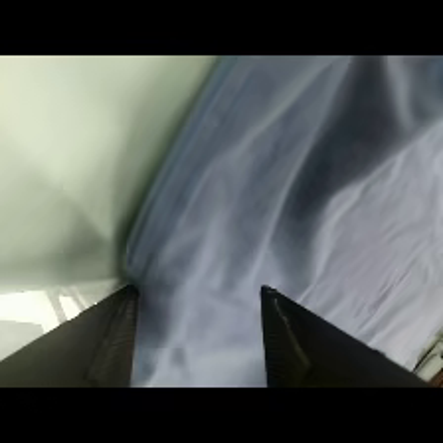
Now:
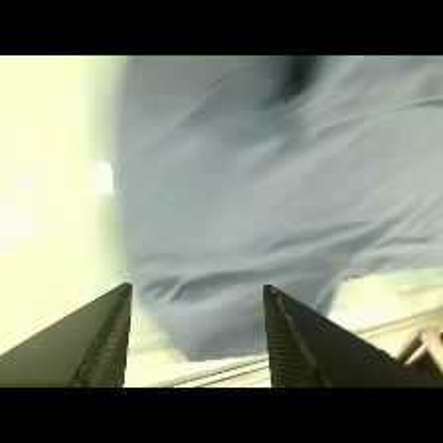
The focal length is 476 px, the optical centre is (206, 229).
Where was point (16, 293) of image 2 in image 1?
out of view
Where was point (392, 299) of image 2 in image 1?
out of view
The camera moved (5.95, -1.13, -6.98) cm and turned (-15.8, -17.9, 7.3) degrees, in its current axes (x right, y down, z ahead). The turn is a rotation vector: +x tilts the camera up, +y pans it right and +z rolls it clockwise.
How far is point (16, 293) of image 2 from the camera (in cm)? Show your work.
Same point in image 1: out of view, so can't triangulate
Depth by eye ≈ 24.9 cm
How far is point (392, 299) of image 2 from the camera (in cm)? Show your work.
Same point in image 1: out of view, so can't triangulate
Depth by eye ≈ 53.2 cm
